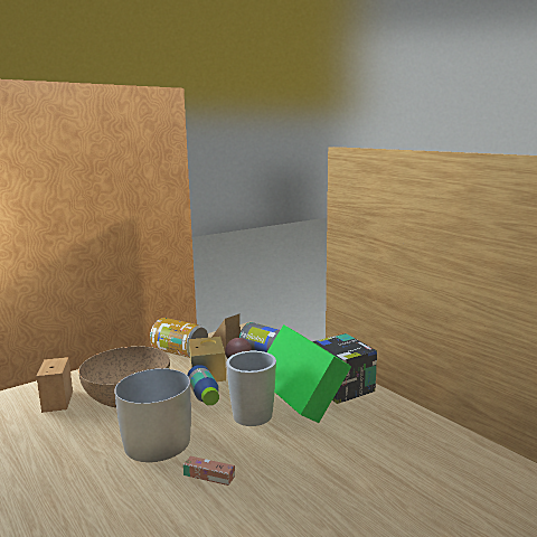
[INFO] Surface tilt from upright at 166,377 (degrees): 0
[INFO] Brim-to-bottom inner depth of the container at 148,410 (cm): 9.6
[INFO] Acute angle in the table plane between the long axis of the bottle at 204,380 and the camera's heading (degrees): 21
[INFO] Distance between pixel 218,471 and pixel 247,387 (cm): 15.3
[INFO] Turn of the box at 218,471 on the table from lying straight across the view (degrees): 22
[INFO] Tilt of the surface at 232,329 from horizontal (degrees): 90
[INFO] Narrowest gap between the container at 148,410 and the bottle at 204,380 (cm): 5.7
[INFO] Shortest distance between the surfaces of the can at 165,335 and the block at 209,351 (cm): 1.1
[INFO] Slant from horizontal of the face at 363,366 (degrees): 90
